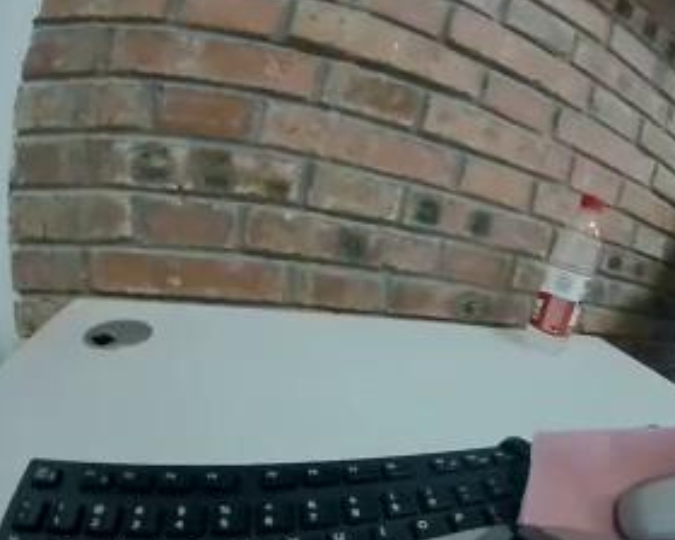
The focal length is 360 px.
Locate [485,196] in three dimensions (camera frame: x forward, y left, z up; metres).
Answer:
(0.480, -0.193, 0.108)

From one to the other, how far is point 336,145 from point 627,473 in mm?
434

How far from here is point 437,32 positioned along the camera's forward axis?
427 millimetres

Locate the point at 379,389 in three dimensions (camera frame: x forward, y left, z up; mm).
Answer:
(317, -33, -104)

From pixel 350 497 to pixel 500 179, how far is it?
1.483 feet

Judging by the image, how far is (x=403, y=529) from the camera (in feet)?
0.46

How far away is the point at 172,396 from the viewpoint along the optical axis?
0.933 ft

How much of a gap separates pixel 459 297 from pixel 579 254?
18.4 centimetres

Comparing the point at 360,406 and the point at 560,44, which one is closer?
the point at 360,406

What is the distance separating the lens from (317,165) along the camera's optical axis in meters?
0.45

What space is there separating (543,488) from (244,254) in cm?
41.2

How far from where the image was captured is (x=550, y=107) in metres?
0.46

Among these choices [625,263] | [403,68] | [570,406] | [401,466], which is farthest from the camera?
[625,263]

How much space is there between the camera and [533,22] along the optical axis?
42.7 cm

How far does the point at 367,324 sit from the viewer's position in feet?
1.53

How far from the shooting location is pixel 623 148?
477 millimetres

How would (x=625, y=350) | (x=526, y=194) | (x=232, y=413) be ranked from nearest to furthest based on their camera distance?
(x=232, y=413) → (x=526, y=194) → (x=625, y=350)

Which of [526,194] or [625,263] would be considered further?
[625,263]

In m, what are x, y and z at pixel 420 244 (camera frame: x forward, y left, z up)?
(0.486, -0.106, 0.035)

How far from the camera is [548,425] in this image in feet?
0.86

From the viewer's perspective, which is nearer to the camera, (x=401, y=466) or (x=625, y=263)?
(x=401, y=466)

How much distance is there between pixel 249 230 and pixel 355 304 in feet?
0.52

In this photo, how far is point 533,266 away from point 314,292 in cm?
32.6
